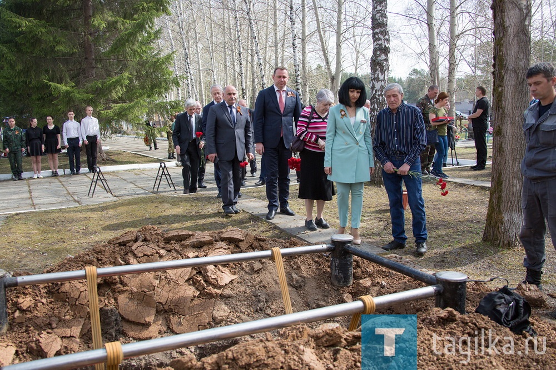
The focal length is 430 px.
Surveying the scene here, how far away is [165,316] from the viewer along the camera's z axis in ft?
12.2

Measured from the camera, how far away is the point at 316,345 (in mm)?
2314

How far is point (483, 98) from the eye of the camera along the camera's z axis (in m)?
11.1

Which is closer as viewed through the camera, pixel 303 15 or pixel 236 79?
pixel 303 15

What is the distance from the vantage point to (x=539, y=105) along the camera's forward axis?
140 inches

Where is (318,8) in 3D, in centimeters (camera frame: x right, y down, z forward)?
(248, -1070, 2625)

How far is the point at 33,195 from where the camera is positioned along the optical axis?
1009 cm

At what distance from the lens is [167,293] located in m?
3.76

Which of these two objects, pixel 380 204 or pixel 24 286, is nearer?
pixel 24 286

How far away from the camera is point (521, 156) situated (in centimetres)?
459

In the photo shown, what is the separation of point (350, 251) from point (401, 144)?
1844 millimetres

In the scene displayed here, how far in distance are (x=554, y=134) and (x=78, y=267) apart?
4.14 metres

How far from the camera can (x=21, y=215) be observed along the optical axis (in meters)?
7.20

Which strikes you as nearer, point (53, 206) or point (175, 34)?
point (53, 206)

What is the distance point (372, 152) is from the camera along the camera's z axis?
5.03 meters

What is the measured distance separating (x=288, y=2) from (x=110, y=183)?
38.2 feet

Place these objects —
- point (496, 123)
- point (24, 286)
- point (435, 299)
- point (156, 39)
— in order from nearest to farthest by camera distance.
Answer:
1. point (435, 299)
2. point (24, 286)
3. point (496, 123)
4. point (156, 39)

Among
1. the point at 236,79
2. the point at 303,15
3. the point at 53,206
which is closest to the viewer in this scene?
the point at 53,206

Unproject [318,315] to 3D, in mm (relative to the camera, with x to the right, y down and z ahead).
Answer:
(203, 659, 2180)

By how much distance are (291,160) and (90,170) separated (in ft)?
34.0

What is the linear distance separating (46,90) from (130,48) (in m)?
3.54

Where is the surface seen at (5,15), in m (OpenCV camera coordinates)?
(-9.26, -5.75, 14.70)

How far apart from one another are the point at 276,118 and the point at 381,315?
4.23 metres
